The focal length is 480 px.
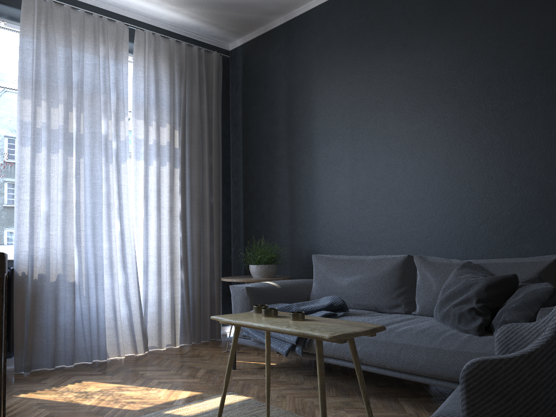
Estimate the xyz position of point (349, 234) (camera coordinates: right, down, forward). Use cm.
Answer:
(57, 15, 384)

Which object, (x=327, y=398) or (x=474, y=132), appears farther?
(x=474, y=132)

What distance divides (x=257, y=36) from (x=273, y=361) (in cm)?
310

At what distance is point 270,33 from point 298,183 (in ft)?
5.01

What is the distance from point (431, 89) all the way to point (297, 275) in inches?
74.5

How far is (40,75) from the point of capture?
358 cm

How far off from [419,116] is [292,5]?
1.70 metres

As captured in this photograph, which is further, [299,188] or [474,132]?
[299,188]

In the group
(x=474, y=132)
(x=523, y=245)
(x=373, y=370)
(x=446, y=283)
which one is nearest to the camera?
(x=373, y=370)

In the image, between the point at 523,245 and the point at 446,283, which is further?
the point at 523,245

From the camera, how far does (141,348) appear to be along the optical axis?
155 inches

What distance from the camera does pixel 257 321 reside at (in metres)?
2.01

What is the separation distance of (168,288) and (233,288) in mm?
1022

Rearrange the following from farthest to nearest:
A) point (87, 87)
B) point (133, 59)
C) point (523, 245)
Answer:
point (133, 59), point (87, 87), point (523, 245)

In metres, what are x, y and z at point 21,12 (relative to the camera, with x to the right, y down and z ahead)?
(-1.90, -1.51, 3.57)

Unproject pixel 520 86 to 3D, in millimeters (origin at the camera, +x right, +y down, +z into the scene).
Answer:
(1468, -785, 2915)

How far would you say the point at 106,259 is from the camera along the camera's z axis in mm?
3842

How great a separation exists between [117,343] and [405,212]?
96.9 inches

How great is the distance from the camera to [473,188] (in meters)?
3.11

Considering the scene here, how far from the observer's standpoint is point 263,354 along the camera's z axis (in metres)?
3.86

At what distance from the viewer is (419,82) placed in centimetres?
342

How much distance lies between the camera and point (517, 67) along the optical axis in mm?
2930

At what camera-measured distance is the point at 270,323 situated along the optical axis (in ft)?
6.36
